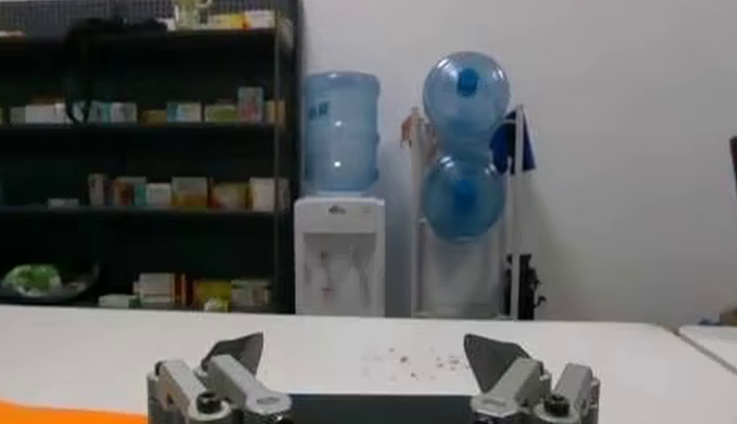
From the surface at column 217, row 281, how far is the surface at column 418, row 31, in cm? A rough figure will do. Looks like 124 cm.
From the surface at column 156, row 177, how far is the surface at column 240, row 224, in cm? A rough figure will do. Looks like 40 cm.
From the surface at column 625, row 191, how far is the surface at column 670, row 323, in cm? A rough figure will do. Looks like 53 cm.
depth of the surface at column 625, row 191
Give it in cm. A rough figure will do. Around 202 cm.
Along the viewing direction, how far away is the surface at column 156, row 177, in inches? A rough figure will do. It's roughly 83 in from the lens.
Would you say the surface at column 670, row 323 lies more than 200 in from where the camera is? nope
